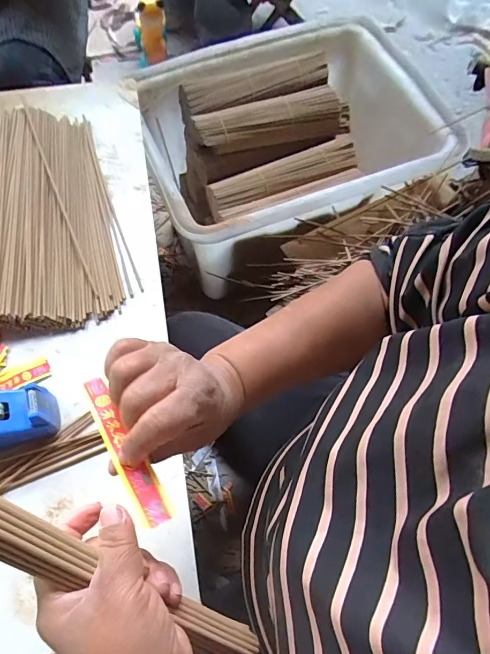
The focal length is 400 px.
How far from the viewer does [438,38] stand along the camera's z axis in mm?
1529

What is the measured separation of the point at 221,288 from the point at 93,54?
1021 mm

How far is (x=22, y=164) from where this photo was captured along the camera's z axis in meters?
0.55

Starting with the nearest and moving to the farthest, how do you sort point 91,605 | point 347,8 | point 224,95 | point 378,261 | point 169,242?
point 91,605 < point 378,261 < point 224,95 < point 169,242 < point 347,8

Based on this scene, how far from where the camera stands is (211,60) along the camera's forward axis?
3.093 ft

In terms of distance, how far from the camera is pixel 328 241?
818mm

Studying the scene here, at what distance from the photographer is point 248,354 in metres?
0.30

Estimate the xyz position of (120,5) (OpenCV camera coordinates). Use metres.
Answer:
(-0.435, -1.021, 1.540)

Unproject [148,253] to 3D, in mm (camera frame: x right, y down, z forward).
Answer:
(-130, -86, 538)

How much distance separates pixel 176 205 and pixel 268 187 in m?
0.22

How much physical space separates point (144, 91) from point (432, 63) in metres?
1.01

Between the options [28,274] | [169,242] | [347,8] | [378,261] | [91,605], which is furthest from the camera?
[347,8]

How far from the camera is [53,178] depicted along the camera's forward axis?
0.55 metres

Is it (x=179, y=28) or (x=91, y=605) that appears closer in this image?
(x=91, y=605)

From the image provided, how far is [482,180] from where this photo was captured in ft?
2.91

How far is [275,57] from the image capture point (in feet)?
3.17

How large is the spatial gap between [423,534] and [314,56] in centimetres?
101.9

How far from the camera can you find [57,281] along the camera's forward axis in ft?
1.60

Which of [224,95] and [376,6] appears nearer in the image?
[224,95]

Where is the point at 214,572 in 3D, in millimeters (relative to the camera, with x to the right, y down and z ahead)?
(-60, 484, 702)

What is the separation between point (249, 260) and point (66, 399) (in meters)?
0.49

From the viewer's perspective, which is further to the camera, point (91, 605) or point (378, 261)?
point (378, 261)

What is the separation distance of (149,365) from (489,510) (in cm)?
18.1
